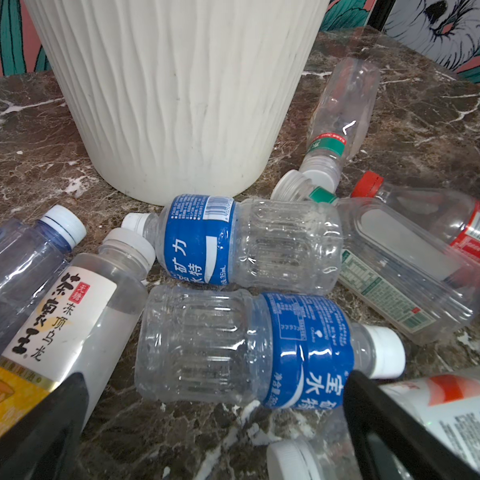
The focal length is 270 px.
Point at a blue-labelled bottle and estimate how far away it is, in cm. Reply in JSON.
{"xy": [306, 349], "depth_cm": 14.4}
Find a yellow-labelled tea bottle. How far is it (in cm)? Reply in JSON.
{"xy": [53, 332], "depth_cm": 14.3}
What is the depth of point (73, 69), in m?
0.186
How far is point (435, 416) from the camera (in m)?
0.132
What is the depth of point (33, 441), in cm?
6.7
